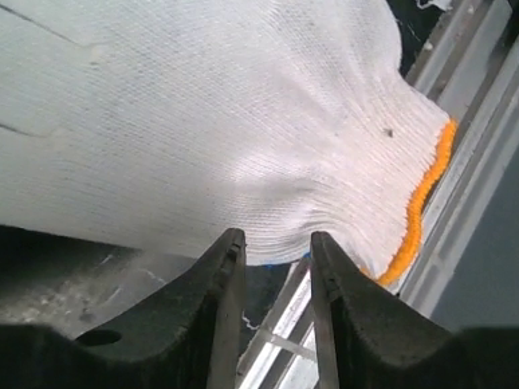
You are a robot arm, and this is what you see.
The gripper needs to line up with the glove; what side-to-side move does that take (mm)? No need to be exact.
34 millimeters to the left

If we only count the gripper's forward direction, how far is the glove from the fingertips (mm)? No need to be exact.
38 millimeters

